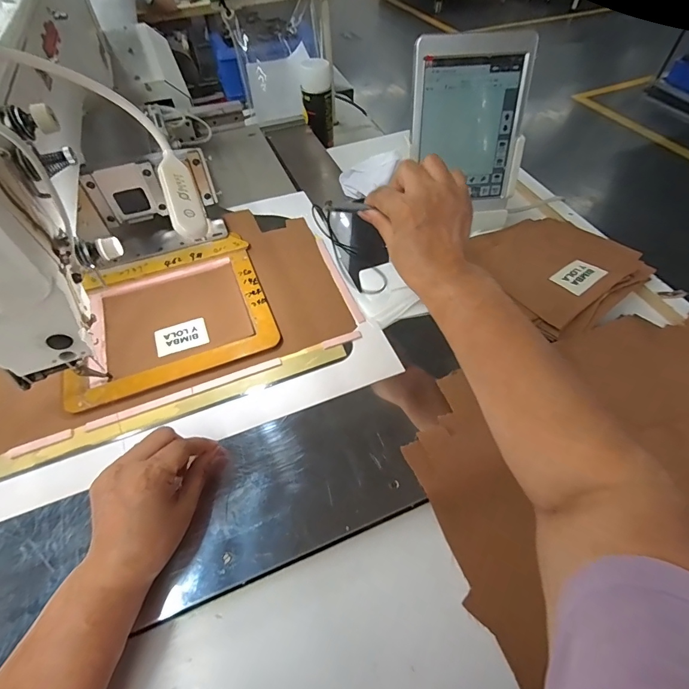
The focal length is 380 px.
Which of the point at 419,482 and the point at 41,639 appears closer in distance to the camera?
the point at 41,639

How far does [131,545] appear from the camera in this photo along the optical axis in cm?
28.5

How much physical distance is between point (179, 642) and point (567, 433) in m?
0.343

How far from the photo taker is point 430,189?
33.1 centimetres

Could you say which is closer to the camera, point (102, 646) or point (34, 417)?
point (102, 646)

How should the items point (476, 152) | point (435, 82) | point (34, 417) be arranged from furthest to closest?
point (476, 152) → point (435, 82) → point (34, 417)

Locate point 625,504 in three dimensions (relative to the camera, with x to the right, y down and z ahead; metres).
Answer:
(0.174, 0.099, 0.238)

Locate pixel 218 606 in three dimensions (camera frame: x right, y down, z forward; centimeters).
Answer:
(-10.6, 22.2, 32.4)

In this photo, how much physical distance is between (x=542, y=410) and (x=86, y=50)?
823mm

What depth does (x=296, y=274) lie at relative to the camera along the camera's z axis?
20.47 inches

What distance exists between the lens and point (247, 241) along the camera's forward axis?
1.819 feet

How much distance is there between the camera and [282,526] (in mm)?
344

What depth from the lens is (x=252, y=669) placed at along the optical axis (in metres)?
0.302

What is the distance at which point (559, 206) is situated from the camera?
0.597m

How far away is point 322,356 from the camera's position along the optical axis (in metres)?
0.448

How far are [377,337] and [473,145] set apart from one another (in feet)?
0.969

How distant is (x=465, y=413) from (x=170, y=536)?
0.291 m

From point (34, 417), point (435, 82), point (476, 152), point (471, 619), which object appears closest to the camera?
point (471, 619)

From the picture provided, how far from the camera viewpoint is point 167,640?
1.023 feet

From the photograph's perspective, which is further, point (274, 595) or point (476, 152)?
point (476, 152)

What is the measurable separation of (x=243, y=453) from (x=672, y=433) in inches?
16.81

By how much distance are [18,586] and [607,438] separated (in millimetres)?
470

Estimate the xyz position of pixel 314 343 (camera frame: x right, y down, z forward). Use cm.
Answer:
(-3.5, -0.2, 46.0)
